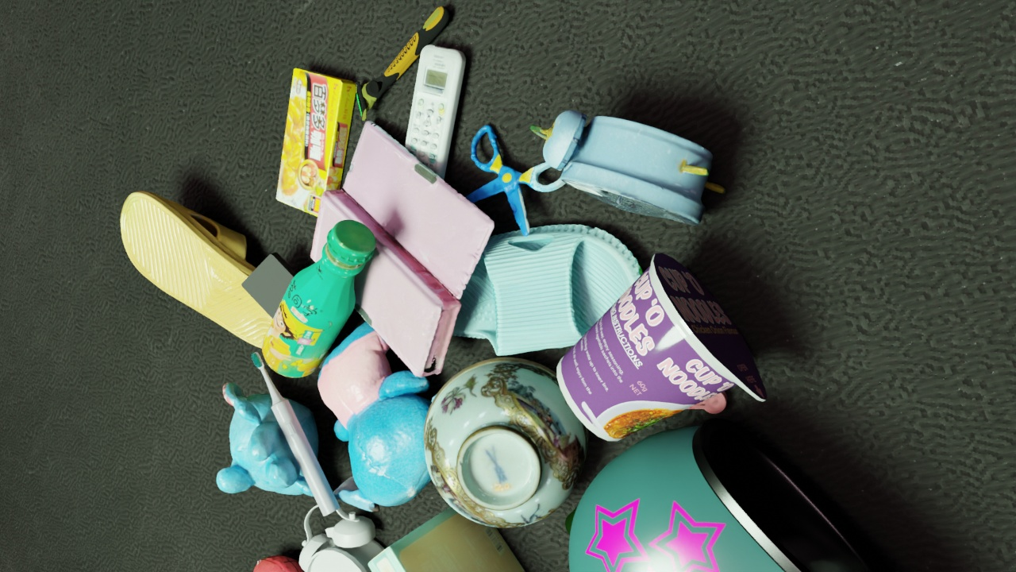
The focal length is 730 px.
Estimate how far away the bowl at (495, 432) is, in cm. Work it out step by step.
Edges: (505, 357), (505, 528)
True size across the line of sight ≈ 15.4 cm
Size in pixels = 528 - 357 = 171 px
Distance = focal length × true size / size in pixels = 730 × 15.4 / 171 = 65.7 cm
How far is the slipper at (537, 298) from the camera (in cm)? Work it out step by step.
Edges: (461, 299), (640, 274)
True size across the line of sight ≈ 17.0 cm
Size in pixels = √((640 - 461)² + (299 - 274)²) = 181 px
Distance = focal length × true size / size in pixels = 730 × 17.0 / 181 = 68.6 cm
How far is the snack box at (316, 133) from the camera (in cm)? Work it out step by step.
Edges: (325, 75), (306, 213)
True size across the line of sight ≈ 15.5 cm
Size in pixels = √((325 - 306)² + (213 - 75)²) = 139 px
Distance = focal length × true size / size in pixels = 730 × 15.5 / 139 = 81.4 cm
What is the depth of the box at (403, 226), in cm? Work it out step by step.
Edges: (365, 123), (437, 373)
True size across the line of sight ≈ 26.2 cm
Size in pixels = √((437 - 365)² + (373 - 123)²) = 260 px
Distance = focal length × true size / size in pixels = 730 × 26.2 / 260 = 73.6 cm
